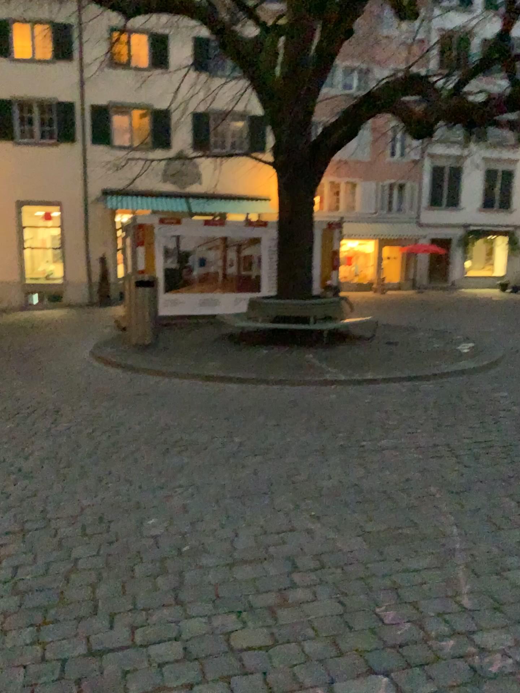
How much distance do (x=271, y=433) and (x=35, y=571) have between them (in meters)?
2.51

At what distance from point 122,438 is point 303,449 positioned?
4.82 feet

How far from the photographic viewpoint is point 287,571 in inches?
105

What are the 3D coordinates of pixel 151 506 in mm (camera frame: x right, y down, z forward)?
(-631, 985, 3387)

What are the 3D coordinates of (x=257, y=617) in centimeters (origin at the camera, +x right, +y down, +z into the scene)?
(-1, 112, 232)

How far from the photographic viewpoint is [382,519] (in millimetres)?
3221

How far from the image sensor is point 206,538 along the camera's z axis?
2.99 m

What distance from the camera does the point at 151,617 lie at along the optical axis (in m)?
2.32

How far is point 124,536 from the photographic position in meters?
3.01

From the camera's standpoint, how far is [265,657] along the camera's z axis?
209 centimetres

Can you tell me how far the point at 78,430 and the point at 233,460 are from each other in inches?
57.3

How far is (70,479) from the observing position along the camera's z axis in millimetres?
3793

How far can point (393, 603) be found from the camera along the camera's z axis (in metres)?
2.42

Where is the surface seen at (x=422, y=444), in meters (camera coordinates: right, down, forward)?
(1.30, 0.84, 4.58)

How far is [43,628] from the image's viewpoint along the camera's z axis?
7.40 ft

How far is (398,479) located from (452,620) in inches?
60.2

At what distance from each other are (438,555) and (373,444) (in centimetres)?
178
